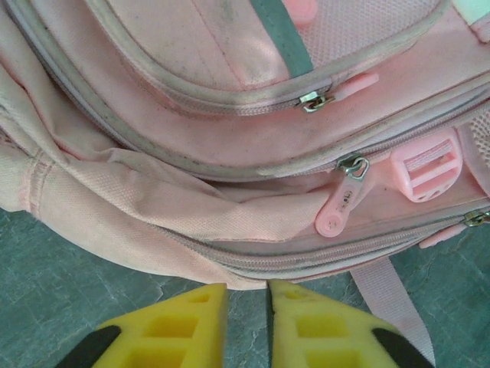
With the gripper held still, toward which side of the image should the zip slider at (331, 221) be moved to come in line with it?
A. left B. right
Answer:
A
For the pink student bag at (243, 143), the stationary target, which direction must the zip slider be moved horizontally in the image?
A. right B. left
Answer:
B
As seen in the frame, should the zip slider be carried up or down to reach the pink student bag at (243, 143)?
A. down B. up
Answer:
B
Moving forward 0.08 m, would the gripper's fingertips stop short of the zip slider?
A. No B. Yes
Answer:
A
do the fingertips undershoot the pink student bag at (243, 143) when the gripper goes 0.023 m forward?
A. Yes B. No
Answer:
A
